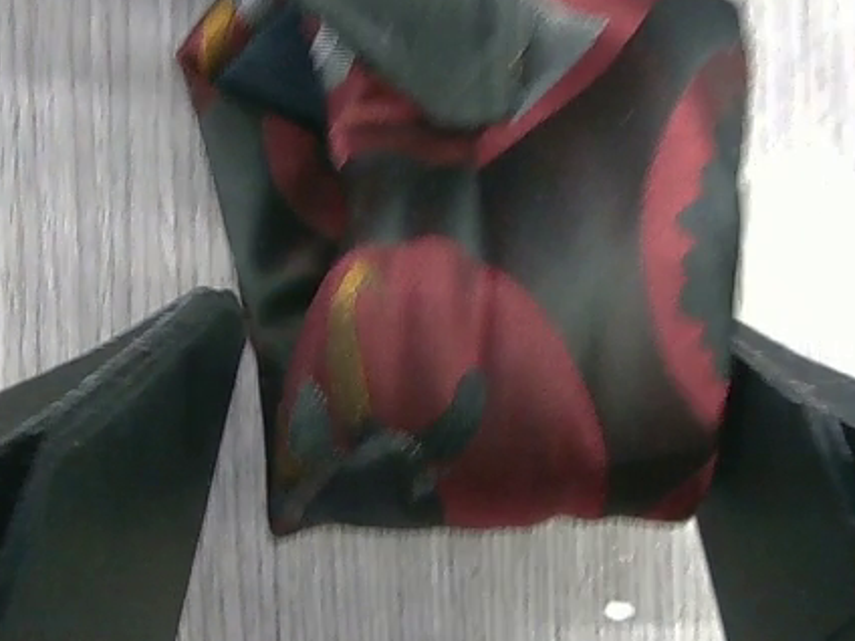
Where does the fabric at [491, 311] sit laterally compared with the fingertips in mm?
6 millimeters to the right to line up with the fabric.
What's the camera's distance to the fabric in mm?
Looks like 100 millimeters.
